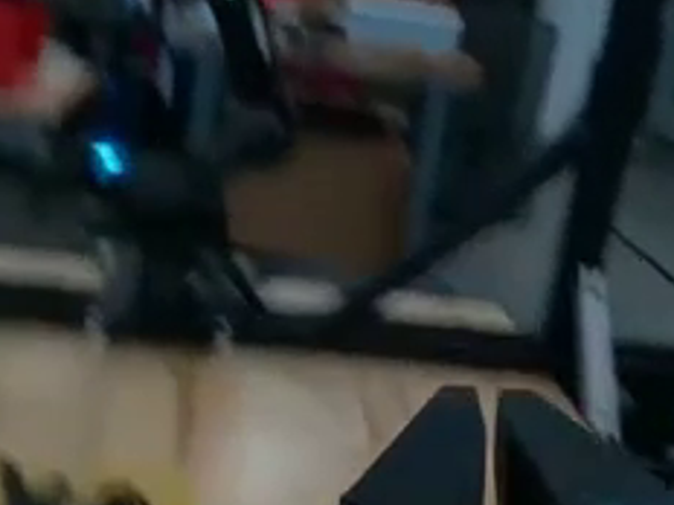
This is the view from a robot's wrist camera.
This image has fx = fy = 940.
### From where this photo was taken, how far away is point (463, 100)? Answer in a sentence.
Relative to the camera, point (463, 100) sits at a depth of 2.91 m.

### When you look at this photo, can you tell me which of the two, point (344, 105) or point (33, 274), is positioned farther away from the camera that took it? Answer in a sentence.
Seen from the camera, of point (344, 105) and point (33, 274) the further one is point (344, 105).

### Not the pixel distance, the real one: how far is point (344, 105) from point (338, 62)? Answer in a sentence.
distance from point (344, 105) to point (338, 62) is roughly 0.24 m

### Which one's nearer, point (207, 477) or point (53, 71)? Answer in a sentence.
Of point (207, 477) and point (53, 71), nearest the camera position is point (207, 477).

### What's the z-distance of point (338, 62) from the camera? Answer in a sentence.
The scene depth at point (338, 62) is 2.50 m.

### need distance point (463, 100) to point (33, 274)
Answer in a sentence.
The Euclidean distance from point (463, 100) to point (33, 274) measures 2.16 m.

### How much distance separates the camera from point (146, 358)? Answer in a sentence.
The scene depth at point (146, 358) is 0.81 m.

